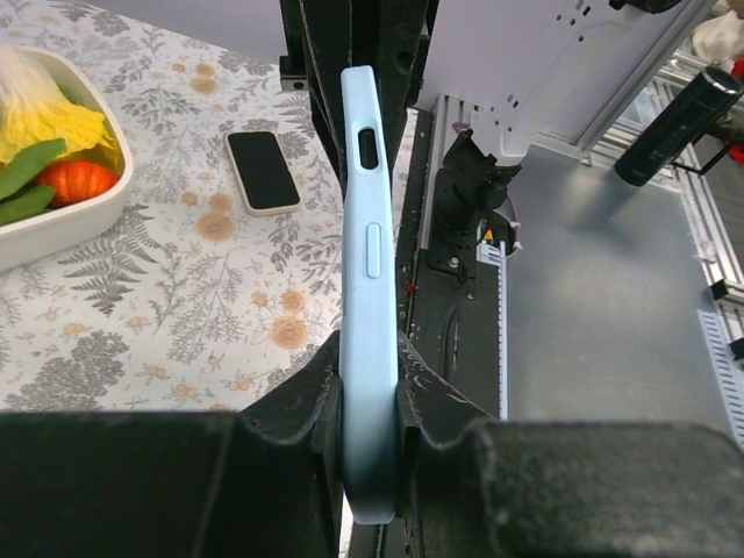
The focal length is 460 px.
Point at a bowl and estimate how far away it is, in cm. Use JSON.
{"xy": [37, 237], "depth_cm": 45.0}
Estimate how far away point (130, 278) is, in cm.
50.7
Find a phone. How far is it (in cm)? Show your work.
Location: (259, 163)
Edges: (238, 179), (286, 164)
Apparent span = √((286 − 238)² + (179 − 164)²) = 50 px
Real span ≈ 7.2 cm
Depth = focal length × real span / apparent span = 460 × 7.2 / 50 = 66.2 cm
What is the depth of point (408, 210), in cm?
67.4
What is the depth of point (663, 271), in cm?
74.1
